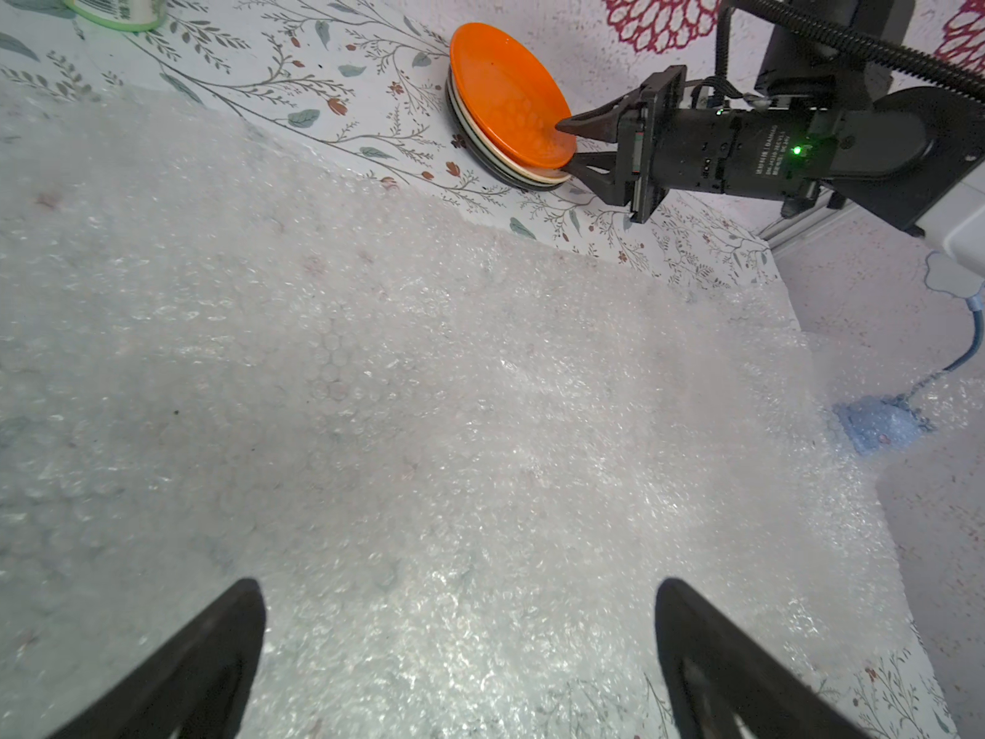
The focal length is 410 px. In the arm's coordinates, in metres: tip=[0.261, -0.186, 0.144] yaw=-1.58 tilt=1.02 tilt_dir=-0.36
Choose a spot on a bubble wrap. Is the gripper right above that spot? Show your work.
Bubble wrap: at (414, 385)
Spot straight below the gripper: (333, 593)
Offset right in the image ≈ 0.035 m
Offset up in the image ≈ 0.110 m
Image right, in the arm's axes = (cos(yaw), sin(yaw)) = (cos(-1.58), sin(-1.58)) = (-0.009, -1.000)
Image up, in the arm's axes = (-sin(yaw), cos(yaw)) = (1.000, -0.009)
Move = offset right · image right + offset up · image up = 0.035 · (-0.009, -1.000) + 0.110 · (1.000, -0.009) = (0.110, -0.036) m
Target = tip + move = (0.261, -0.186) + (0.110, -0.036) = (0.371, -0.222) m
Distance to move = √(0.110² + (-0.036)²) = 0.116 m
Lined up (within 0.02 m)? 0.116 ≥ 0.02, so no
